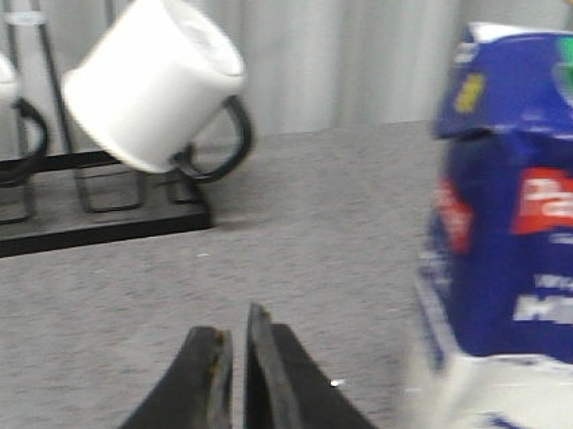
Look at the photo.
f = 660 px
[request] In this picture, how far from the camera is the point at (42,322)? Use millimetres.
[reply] The depth is 393 mm.
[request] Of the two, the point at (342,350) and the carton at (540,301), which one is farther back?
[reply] My answer is the point at (342,350).
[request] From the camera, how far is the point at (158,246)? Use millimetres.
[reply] Roughly 473 mm from the viewpoint.
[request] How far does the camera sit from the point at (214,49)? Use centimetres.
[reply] Somewhere near 43.2 cm.
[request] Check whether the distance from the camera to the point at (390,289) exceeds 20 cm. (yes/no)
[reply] yes
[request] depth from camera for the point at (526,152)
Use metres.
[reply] Depth: 0.176 m.
